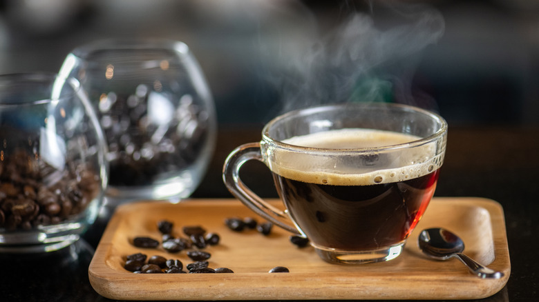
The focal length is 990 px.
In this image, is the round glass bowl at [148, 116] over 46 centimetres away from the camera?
yes
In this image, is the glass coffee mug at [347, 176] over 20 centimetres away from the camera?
yes
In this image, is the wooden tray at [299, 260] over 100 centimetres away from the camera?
no
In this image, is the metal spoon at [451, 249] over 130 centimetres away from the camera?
no
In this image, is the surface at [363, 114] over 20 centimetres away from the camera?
yes
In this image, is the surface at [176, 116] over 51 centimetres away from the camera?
yes
